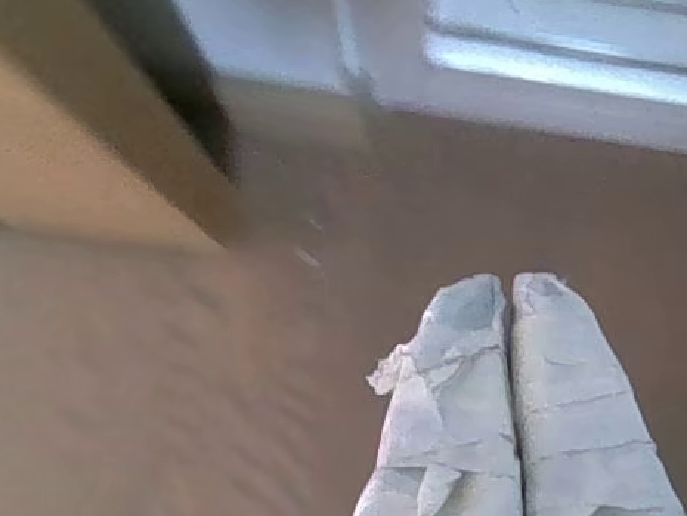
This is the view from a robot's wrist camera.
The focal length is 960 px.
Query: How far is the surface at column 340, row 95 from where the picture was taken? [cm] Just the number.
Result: 62.7
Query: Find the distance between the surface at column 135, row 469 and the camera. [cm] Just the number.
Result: 65.8
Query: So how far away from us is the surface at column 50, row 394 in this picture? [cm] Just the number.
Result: 66.8
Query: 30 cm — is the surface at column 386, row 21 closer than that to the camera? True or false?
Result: False.
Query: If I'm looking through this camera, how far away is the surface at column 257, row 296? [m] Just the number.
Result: 0.675
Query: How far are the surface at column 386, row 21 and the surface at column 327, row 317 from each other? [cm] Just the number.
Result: 22.0
